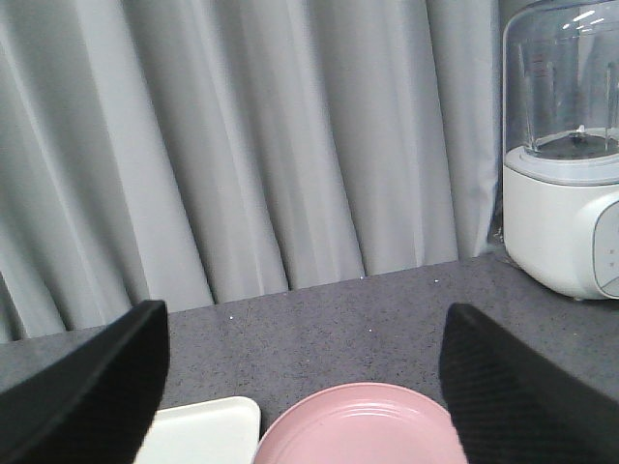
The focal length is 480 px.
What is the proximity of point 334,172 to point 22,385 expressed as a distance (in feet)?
2.143

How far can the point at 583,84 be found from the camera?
1.895 feet

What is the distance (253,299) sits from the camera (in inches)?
31.17

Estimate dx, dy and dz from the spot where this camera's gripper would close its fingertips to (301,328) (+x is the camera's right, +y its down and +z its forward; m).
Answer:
(-0.012, 0.128, 0.563)

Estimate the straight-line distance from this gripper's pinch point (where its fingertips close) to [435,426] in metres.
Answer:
0.389

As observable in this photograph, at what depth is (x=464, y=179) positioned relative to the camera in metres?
0.753

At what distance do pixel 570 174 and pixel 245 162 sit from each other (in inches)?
16.70

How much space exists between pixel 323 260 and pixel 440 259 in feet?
0.627

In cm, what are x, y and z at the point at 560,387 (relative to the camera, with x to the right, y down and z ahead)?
(4.2, 2.8, 8.0)

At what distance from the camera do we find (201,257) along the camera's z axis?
0.778m

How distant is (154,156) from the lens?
2.292 feet

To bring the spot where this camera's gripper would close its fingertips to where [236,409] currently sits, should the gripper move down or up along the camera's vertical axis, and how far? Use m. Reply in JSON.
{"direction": "down", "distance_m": 0.185}

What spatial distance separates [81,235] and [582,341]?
69.2 centimetres

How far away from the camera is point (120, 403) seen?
90 mm

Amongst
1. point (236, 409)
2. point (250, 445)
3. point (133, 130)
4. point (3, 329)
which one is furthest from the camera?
point (3, 329)

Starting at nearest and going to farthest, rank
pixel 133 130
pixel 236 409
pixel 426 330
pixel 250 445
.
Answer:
pixel 250 445, pixel 236 409, pixel 426 330, pixel 133 130

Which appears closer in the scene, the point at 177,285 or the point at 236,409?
the point at 236,409

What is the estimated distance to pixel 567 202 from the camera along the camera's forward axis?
1.845 ft

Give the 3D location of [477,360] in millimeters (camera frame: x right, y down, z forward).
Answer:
(34, 29, 99)

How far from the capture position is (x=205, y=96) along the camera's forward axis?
0.694 metres

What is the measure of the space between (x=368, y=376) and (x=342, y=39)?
45.6 cm

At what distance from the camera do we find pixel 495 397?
0.301 ft

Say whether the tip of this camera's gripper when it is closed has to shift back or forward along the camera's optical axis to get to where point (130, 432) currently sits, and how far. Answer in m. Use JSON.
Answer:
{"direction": "back", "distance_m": 0.026}

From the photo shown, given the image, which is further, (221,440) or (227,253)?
(227,253)

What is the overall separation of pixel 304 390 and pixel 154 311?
48.9cm

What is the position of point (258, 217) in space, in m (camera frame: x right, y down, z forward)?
(-0.079, 0.001, 0.743)

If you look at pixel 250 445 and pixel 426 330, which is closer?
pixel 250 445
